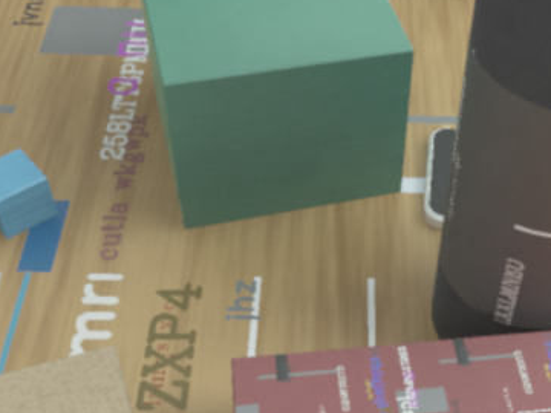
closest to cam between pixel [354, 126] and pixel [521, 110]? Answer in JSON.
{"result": "pixel [521, 110]"}
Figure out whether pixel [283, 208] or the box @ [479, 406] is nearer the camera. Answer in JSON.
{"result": "box @ [479, 406]"}
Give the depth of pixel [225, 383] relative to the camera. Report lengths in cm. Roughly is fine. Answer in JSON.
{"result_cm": 41}
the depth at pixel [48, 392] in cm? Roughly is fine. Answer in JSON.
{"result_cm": 35}
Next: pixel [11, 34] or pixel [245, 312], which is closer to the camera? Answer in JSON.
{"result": "pixel [245, 312]"}
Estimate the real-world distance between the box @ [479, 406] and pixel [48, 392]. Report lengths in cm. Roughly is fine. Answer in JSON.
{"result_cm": 16}
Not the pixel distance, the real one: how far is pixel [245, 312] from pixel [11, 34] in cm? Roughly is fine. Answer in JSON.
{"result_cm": 25}
